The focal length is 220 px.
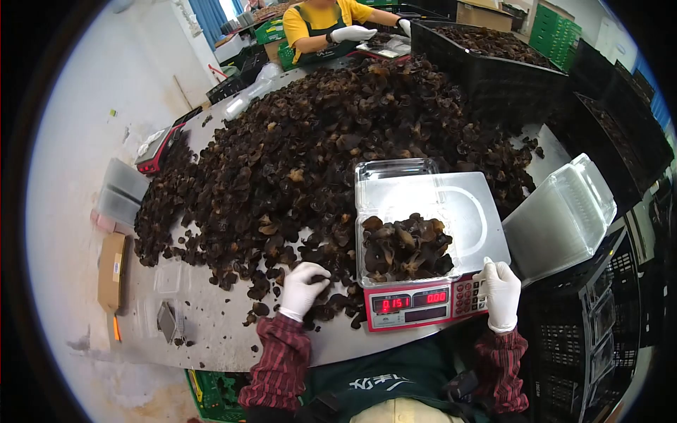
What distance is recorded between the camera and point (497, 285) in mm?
274

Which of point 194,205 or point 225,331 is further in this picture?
point 194,205

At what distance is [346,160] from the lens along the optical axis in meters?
0.538

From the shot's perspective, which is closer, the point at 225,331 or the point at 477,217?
the point at 477,217

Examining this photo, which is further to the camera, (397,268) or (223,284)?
(223,284)

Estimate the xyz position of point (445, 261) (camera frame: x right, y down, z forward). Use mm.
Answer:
(148, 65, 340)

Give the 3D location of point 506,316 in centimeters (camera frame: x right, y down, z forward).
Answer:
(22.6, 14.3, 24.9)

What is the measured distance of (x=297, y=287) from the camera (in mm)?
373

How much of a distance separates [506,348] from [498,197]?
15.47 inches

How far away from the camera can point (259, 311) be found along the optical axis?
469 mm

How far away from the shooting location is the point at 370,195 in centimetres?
43.0

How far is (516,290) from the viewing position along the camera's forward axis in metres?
0.257

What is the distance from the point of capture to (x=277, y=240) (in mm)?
506

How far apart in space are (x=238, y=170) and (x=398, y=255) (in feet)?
1.529

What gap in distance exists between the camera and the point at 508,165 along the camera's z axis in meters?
0.513

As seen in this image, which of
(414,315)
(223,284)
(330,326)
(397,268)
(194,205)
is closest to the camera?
(397,268)

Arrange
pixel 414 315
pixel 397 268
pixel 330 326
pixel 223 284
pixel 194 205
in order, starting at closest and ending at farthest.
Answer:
1. pixel 397 268
2. pixel 414 315
3. pixel 330 326
4. pixel 223 284
5. pixel 194 205

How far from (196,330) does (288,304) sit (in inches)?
15.79

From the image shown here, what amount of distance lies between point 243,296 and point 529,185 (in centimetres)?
89.8

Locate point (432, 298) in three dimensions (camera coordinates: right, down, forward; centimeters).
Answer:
(14.5, 14.8, 38.5)

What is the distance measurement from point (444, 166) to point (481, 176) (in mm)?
100

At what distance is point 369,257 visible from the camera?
0.354 m

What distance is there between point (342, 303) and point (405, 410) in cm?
27.2
